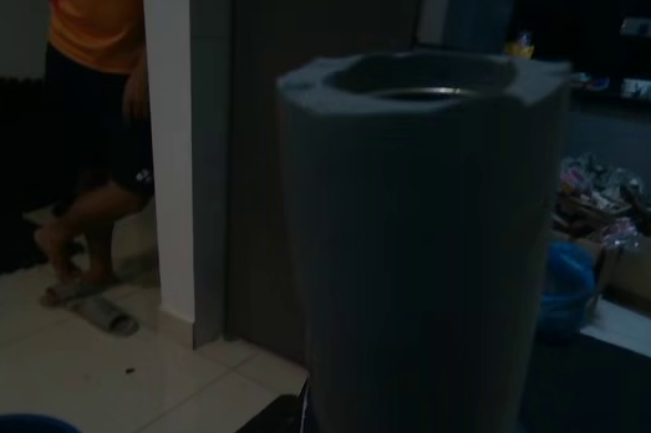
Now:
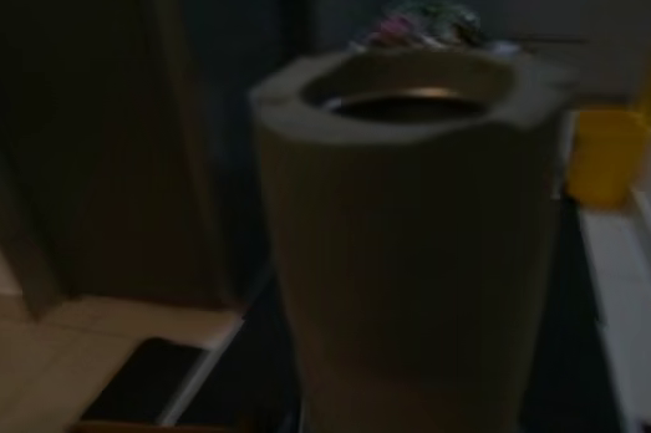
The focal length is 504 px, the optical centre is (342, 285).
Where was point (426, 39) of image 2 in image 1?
[593, 193]
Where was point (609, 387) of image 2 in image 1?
out of view
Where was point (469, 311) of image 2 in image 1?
on the gripper
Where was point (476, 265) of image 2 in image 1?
on the gripper
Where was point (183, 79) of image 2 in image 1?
hidden
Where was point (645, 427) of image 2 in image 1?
out of view
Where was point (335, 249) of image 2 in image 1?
on the gripper
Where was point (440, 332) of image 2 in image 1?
on the gripper
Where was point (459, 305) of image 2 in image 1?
on the gripper
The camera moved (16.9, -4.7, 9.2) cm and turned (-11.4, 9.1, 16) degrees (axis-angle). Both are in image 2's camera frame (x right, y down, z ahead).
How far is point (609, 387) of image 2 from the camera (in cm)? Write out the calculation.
Match in image 1: out of view, so can't triangulate
Depth by eye ≈ 102.9 cm
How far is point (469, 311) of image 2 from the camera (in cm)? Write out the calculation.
Match in image 1: it moves with the camera, so can't triangulate
Depth by eye ≈ 6.0 cm
